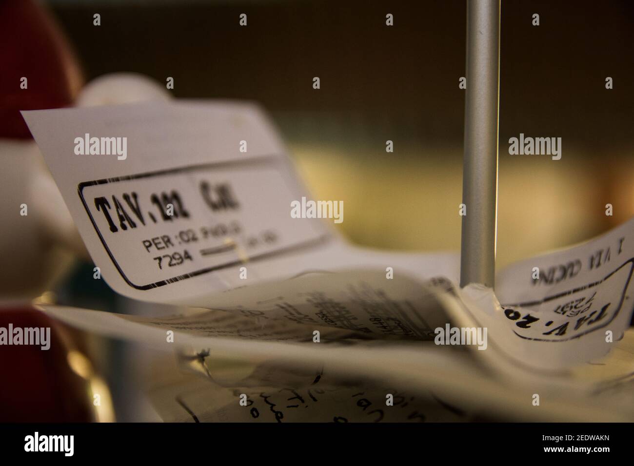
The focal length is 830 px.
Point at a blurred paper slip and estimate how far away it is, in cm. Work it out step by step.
Pixel: (194, 200)
Edges: (35, 140), (454, 276)
Size in the image = √((454 − 35)² + (276 − 140)²) = 441 px
Actual size ≈ 8.5 cm
Distance = focal length × actual size ÷ size in the image = 830 × 8.5 ÷ 441 = 16.0 cm
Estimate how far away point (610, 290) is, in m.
0.130
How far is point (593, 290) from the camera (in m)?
0.131
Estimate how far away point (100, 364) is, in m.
0.167
